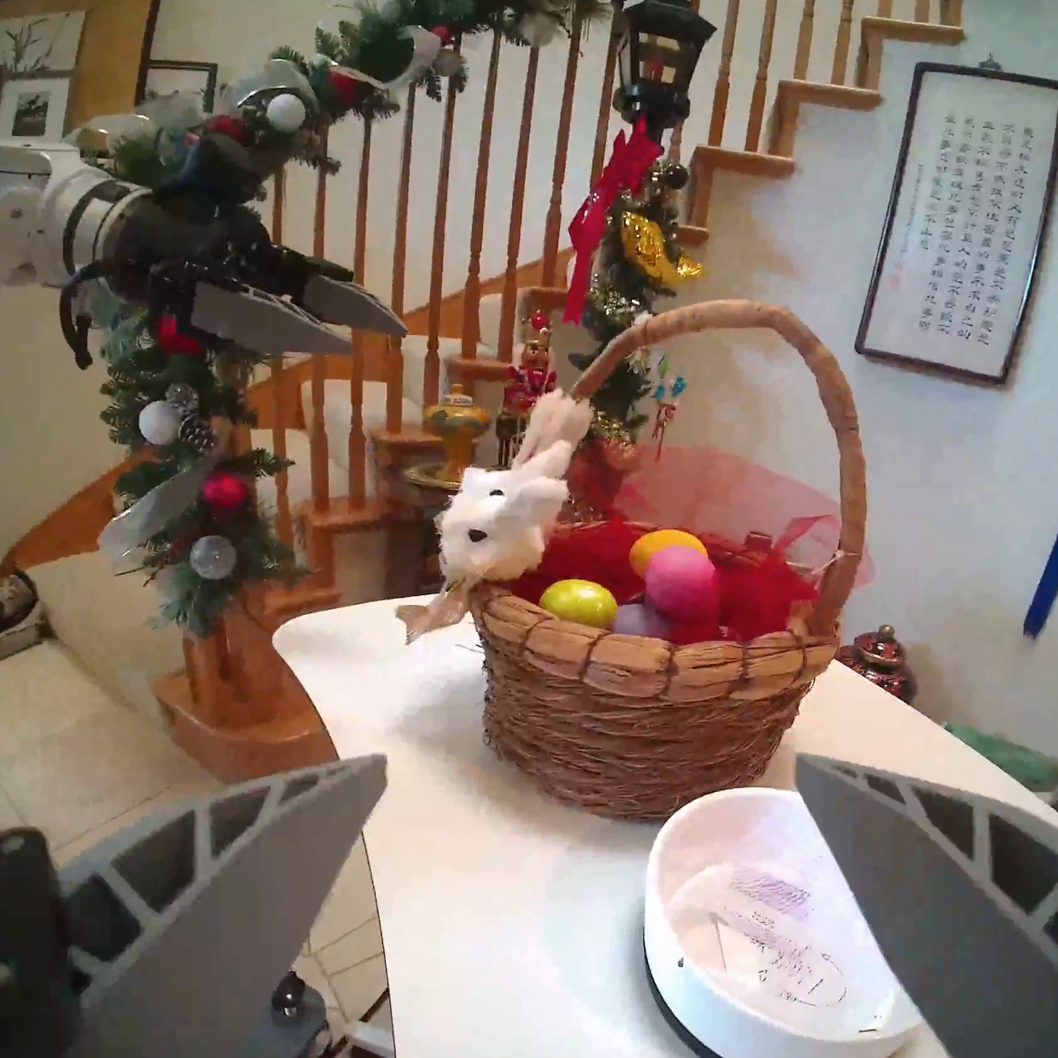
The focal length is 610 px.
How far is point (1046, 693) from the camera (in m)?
1.31
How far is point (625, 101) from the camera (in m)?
1.18
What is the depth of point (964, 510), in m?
1.39
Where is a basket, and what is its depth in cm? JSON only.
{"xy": [622, 723], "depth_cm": 31.9}
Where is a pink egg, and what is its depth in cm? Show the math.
Position in the image: (683, 585)
Endpoints: (678, 545), (683, 620)
Span in pixels = sqrt((683 - 678)**2 + (620 - 545)**2) = 75 px
Physical span ~ 4.2 cm
Depth = focal length * physical span / span in pixels = 610 * 4.2 / 75 = 34.2 cm
